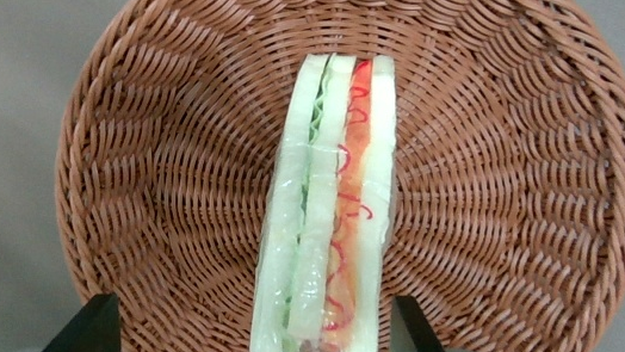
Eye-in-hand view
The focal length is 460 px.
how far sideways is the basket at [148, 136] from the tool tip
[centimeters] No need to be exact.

7 centimeters to the left, approximately.

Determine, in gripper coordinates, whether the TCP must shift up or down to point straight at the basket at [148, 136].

Move up.

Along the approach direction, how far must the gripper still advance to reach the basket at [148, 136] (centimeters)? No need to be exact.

Around 11 centimeters to go.

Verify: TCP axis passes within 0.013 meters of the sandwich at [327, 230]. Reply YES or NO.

NO

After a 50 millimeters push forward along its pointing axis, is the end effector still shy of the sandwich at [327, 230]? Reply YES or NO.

NO

